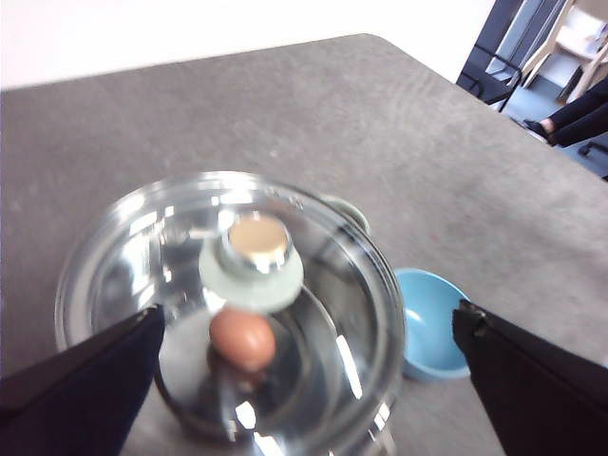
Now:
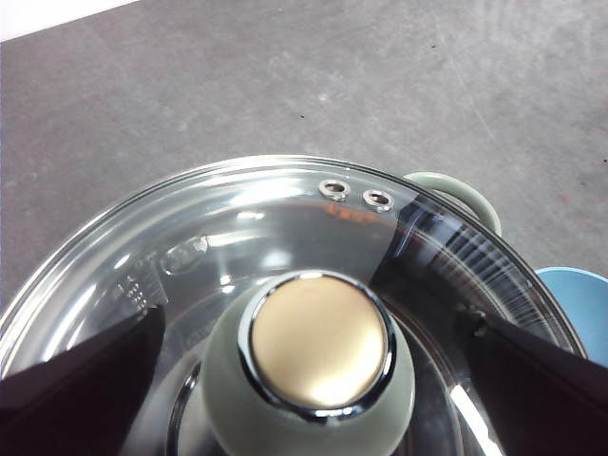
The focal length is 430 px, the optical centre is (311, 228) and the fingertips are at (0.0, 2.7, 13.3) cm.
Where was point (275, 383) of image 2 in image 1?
[239, 254]
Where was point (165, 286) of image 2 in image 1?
[162, 253]
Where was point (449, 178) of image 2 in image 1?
[346, 203]
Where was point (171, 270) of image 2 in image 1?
[166, 243]
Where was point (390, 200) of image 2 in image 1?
[303, 203]
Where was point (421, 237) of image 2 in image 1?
[323, 229]
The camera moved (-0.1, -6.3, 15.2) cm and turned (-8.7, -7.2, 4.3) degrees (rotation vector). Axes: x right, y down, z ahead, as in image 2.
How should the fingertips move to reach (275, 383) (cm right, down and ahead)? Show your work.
Match in image 1: (239, 254)
Lens distortion: small
Corrected for the turn = (239, 254) rotated by (8.7, 7.2, -4.3) degrees = (293, 192)
Shift in y = 192 - 383 = -191 px
Pixels from centre = 192 - 228 = -36 px
Depth = (focal length × move down - pixels from centre × move ahead) / shift = (430 × (-6.3) - (-36) × 15.2) / (-191) = (-2709 - (-547.2)) / (-191) = -2161.8 / (-191) = 11.3 cm
Right of the camera = (x - centre x) × depth / focal length = (275 - 311) × 11.3 / 430 = -0.9 cm
Down from the camera = (y - centre y) × depth / focal length = (383 - 228) × 11.3 / 430 = 4.1 cm
Offset = (right, down, depth) - fingertips = (-0.9, 4.1, 11.3) - (0.0, 2.7, 13.3) = (-0.9, 1.4, -2.0) cm
Between the fingers? yes
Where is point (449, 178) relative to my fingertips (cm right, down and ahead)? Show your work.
Match in image 1: (346, 203)
Lens distortion: small
Corrected for the turn = (346, 203) rotated by (8.7, 7.2, -4.3) degrees = (398, 131)
Shift in x = 398 - 449 = -51 px
Pixels from centre = 398 - 311 = 87 px
Depth = (focal length × move right - pixels from centre × move ahead) / shift = (430 × (-0.1) - 87 × 15.2) / (-51) = (-43 - 1322.4) / (-51) = -1365.4 / (-51) = 26.8 cm
Right of the camera = (x - centre x) × depth / focal length = (449 - 311) × 26.8 / 430 = 8.6 cm
Down from the camera = (y - centre y) × depth / focal length = (178 - 228) × 26.8 / 430 = -3.1 cm
Offset = (right, down, depth) - fingertips = (8.6, -3.1, 26.8) - (0.0, 2.7, 13.3) = (8.6, -5.8, 13.5) cm
Between the fingers? no
